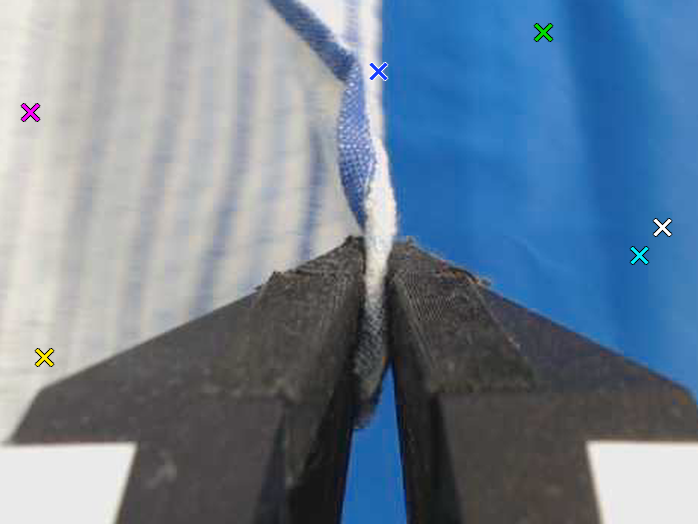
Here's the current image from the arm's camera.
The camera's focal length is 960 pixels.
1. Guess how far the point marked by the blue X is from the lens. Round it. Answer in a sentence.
The distance between the lens and the point marked by the blue X is 31 centimeters.
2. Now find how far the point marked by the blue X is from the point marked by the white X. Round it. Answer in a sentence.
The point marked by the white X and the point marked by the blue X sit about 10 centimeters from each other.
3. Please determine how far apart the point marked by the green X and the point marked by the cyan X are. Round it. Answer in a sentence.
The real-world distance between the point marked by the green X and the point marked by the cyan X is approximately 8 centimeters.
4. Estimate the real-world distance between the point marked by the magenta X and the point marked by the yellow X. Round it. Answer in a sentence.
The segment joining the point marked by the magenta X and the point marked by the yellow X has a length of 8 centimeters.
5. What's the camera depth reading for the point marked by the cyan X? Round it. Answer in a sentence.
Seen from the camera, the point marked by the cyan X lies at a depth of 28 centimeters.
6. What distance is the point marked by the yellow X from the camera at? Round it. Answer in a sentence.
The distance from the camera to the point marked by the yellow X is 27 centimeters.
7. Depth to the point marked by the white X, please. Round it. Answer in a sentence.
From the lens, the point marked by the white X is about 29 centimeters away.
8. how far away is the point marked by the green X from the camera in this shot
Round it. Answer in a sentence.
In this image, the depth of the point marked by the green X is roughly 31 centimeters.
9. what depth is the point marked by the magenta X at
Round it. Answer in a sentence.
The point marked by the magenta X appears at a camera distance of 30 centimeters.
